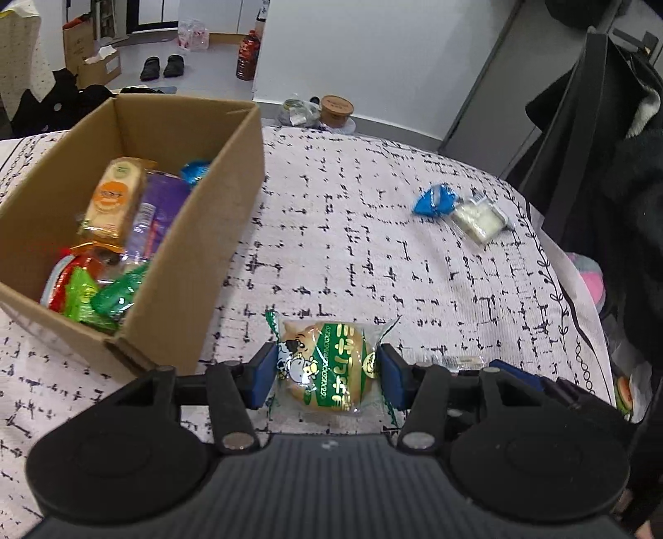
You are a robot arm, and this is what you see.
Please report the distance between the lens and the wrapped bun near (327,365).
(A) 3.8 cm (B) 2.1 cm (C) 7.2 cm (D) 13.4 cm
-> D
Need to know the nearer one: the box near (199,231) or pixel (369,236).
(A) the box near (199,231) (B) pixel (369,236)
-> A
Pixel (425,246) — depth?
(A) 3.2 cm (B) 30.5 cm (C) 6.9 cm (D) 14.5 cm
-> B
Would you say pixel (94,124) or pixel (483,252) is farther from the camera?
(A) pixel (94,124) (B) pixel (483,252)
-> B
